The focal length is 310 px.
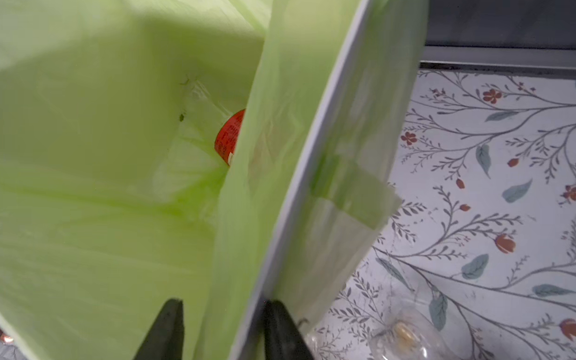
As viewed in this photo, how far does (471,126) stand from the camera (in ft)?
1.275

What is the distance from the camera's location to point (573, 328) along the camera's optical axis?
0.348 meters

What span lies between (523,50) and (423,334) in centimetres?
31.4

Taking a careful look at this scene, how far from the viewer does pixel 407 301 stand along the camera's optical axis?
0.372 metres

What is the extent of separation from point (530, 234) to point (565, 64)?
0.177m

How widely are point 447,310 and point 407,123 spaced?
0.186 m

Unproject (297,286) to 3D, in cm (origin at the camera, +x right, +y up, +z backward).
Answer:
(0.2, -2.9, -9.8)

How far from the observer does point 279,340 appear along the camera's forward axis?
0.079 metres

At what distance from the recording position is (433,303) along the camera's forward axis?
36.8 cm

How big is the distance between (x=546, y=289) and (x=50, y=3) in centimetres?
50.8

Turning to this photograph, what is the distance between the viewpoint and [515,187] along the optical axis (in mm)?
372

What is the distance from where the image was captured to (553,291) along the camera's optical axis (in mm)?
354

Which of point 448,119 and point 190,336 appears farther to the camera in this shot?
point 448,119

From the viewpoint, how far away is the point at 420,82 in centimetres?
40.6

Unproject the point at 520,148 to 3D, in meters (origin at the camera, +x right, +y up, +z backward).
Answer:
(0.233, 0.034, -0.377)

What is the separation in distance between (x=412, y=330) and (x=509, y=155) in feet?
0.646

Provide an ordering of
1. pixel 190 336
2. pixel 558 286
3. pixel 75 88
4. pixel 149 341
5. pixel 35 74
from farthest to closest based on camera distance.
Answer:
1. pixel 558 286
2. pixel 75 88
3. pixel 35 74
4. pixel 190 336
5. pixel 149 341

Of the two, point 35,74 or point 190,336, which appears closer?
point 190,336

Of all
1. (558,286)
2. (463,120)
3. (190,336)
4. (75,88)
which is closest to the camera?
(190,336)

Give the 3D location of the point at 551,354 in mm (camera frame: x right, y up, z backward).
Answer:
(223, -139, -348)

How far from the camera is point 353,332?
376 mm

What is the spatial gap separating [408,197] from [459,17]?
0.196 meters

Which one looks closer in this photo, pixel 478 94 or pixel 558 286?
pixel 558 286
